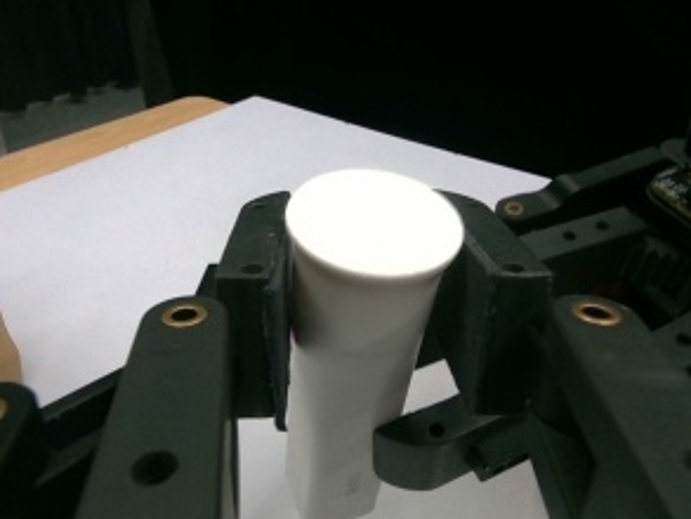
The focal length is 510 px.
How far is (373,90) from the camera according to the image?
1.012m

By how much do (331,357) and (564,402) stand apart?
39mm

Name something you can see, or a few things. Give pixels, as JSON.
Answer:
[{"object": "upright white tube", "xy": [359, 331]}]

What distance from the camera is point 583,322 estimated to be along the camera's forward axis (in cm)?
6.6

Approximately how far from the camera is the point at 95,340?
0.264 meters

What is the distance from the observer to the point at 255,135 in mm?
511

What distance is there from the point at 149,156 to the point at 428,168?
0.255 metres

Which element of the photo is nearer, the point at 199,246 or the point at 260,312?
the point at 260,312

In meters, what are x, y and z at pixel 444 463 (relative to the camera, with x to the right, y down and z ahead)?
(0.020, 0.041, 0.105)

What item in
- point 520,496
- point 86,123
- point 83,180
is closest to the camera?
point 520,496

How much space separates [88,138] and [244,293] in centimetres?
51.9

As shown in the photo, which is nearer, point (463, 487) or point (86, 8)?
point (463, 487)

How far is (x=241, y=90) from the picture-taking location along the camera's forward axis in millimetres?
1260

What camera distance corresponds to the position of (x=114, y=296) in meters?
0.295

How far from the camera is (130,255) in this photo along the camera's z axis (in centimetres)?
32.8

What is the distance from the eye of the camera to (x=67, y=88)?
2.231m

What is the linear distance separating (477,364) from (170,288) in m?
0.259

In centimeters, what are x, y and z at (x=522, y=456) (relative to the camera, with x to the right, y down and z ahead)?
(3.8, 4.2, 11.1)
